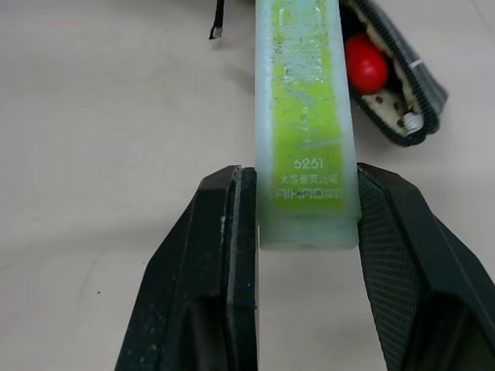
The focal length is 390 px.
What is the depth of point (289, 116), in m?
0.096
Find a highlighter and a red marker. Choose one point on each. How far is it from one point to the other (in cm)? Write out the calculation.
Highlighter: pixel (306, 88), depth ≈ 9.9 cm
Red marker: pixel (366, 64), depth ≈ 18.4 cm
Gap in the image plane ≈ 4.5 cm
Depth gap = 18.4 − 9.9 = 8.5 cm
Total distance = √(gap in the image plane² + depth gap²) = √(4.5² + 8.5²) = 9.6 cm
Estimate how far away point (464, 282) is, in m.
0.060
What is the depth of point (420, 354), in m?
0.063
